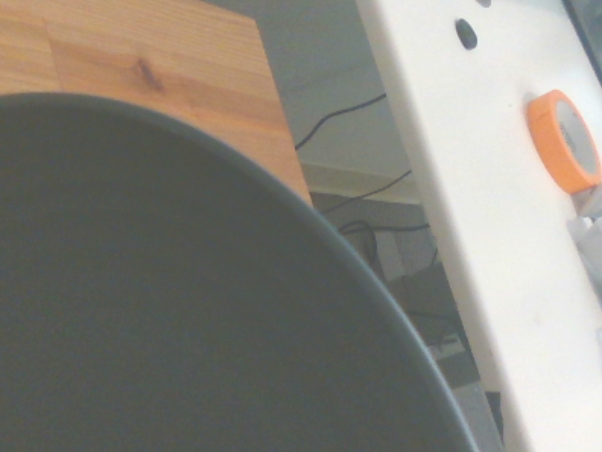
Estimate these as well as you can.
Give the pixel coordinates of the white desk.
(465, 165)

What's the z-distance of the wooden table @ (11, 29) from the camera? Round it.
0.43 m

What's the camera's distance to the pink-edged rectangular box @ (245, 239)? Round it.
I can't see the pink-edged rectangular box here.

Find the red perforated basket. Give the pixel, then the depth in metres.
I don't see a red perforated basket.

